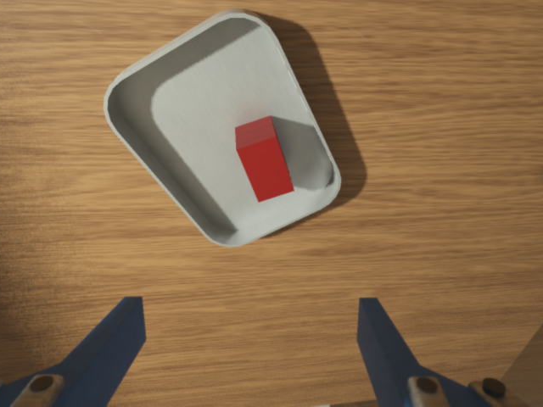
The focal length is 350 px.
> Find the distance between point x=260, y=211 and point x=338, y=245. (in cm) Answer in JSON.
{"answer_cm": 12.7}
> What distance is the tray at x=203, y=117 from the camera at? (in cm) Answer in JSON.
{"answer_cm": 36.0}
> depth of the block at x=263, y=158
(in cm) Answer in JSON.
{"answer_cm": 33.6}
